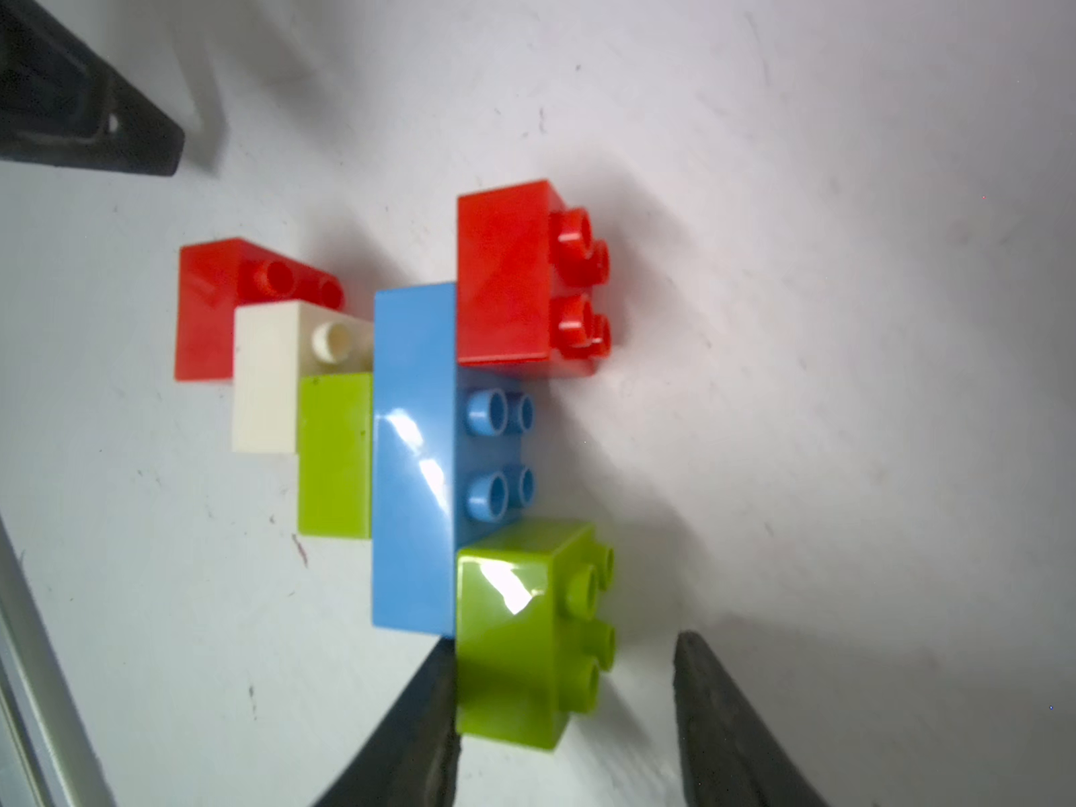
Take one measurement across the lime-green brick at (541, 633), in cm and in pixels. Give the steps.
Real size: about 3.1 cm
Edge pixels: (457, 632), (614, 634)
Size in the image = sqrt((614 - 457)^2 + (634 - 632)^2) = 157 px
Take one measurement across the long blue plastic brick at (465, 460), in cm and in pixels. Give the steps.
Real size: about 3.2 cm
Edge pixels: (372, 459), (520, 461)
Size in the image = sqrt((520 - 372)^2 + (461 - 459)^2) = 148 px
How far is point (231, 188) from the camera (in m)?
0.14
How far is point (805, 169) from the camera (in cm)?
9.5
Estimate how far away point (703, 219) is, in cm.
10.0
